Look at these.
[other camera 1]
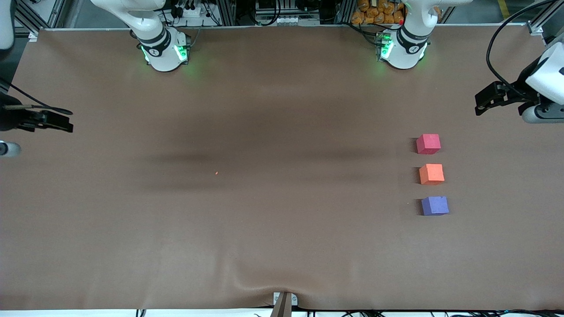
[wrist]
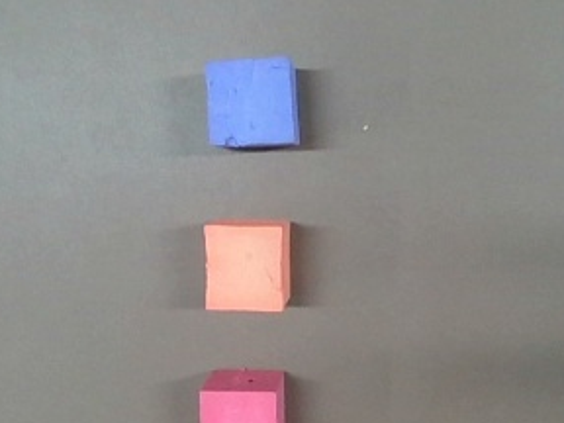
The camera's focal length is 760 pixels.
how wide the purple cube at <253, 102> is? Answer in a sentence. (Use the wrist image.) The real-world width of the purple cube at <253, 102> is close to 6.5 cm.
